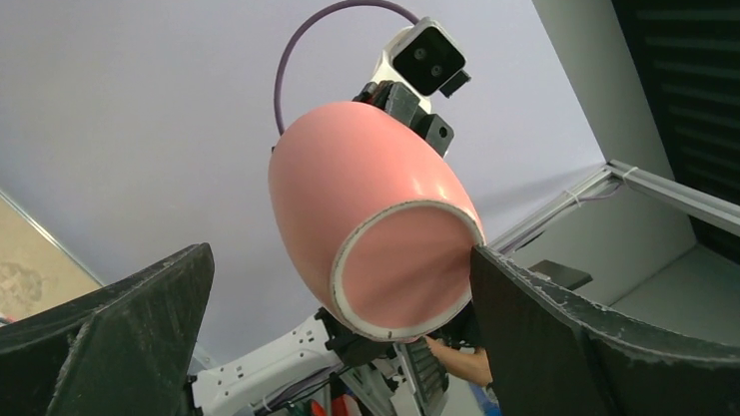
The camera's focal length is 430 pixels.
the pink mug separation from fingertips:
2.4 centimeters
